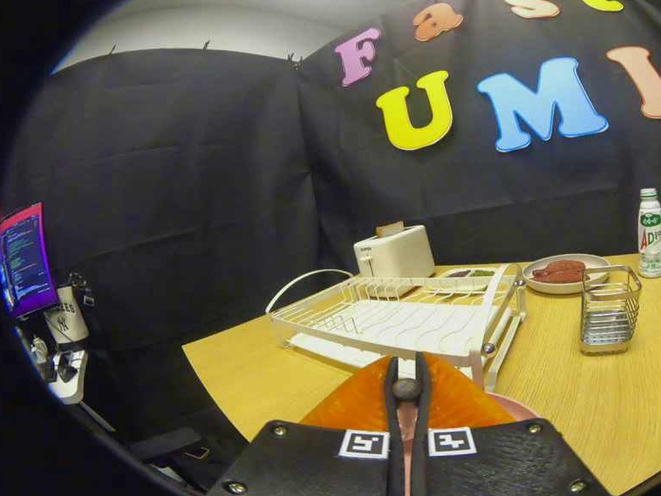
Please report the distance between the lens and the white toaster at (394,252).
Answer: 25.2 inches
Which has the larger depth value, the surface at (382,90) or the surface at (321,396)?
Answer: The surface at (382,90)
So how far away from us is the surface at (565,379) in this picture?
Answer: 7.3 inches
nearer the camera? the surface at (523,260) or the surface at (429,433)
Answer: The surface at (429,433)
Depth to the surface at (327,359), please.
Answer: 16.4 inches
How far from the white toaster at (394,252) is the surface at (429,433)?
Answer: 23.3 inches
